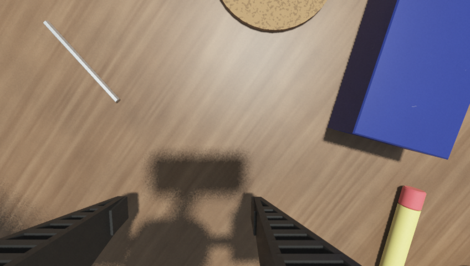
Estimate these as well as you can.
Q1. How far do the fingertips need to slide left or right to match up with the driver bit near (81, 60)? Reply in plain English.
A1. The left/right displacement of the driver bit near (81, 60) relative to the tool tip is 7.8 centimeters left.

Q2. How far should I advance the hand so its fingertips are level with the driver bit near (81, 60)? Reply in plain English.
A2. Counting only the direction the gripper points, the driver bit near (81, 60) is ahead of the jaw tips by 2.5 centimeters.

